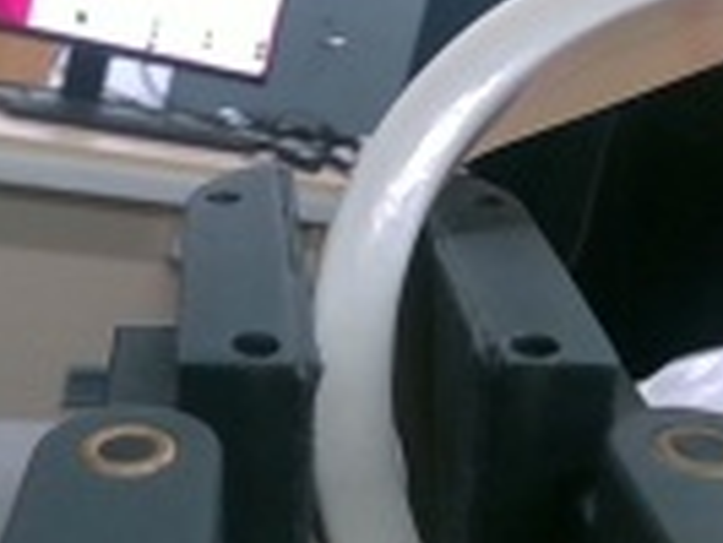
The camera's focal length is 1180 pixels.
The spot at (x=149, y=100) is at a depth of 80.2 in.
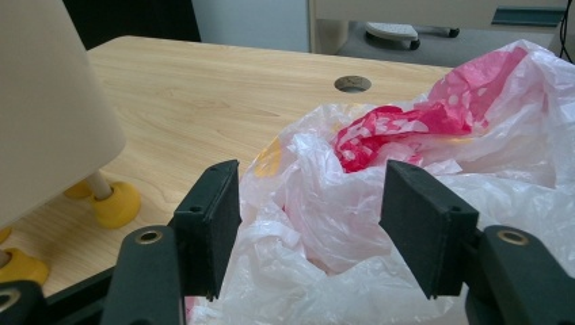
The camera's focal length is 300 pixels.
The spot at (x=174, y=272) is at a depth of 2.2 in.
